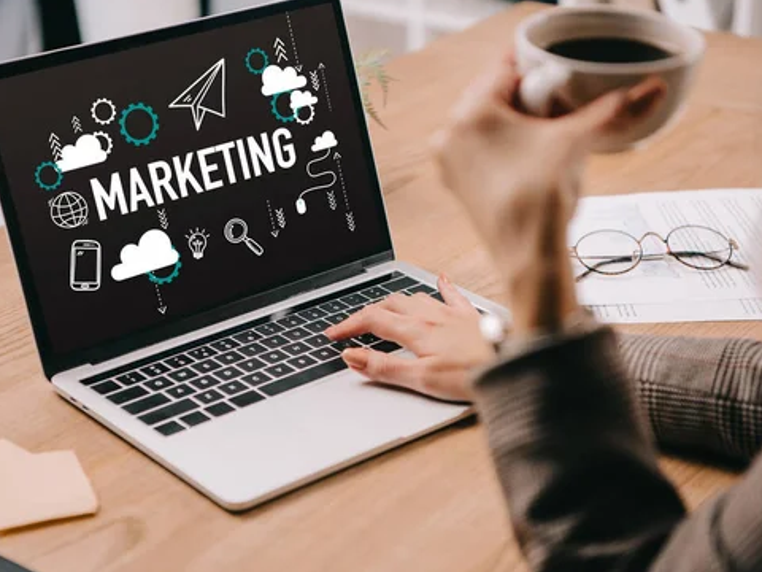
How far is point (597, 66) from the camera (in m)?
0.72
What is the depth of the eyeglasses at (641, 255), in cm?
118.0
